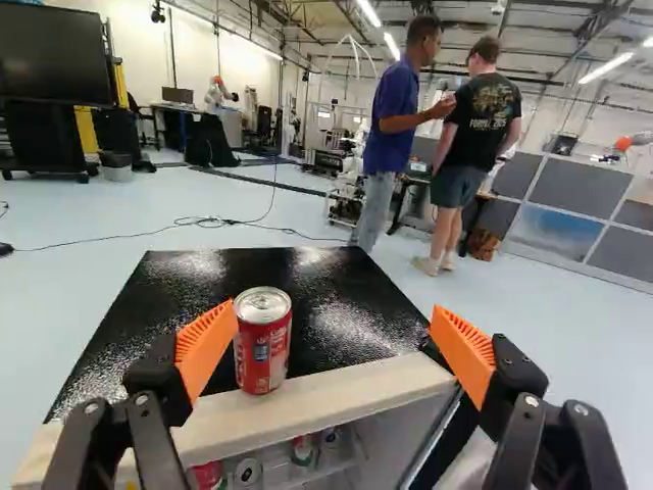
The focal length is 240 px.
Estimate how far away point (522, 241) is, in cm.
306.5
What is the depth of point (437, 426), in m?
0.366
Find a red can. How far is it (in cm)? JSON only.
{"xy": [261, 342], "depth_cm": 22.4}
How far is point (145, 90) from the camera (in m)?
5.309
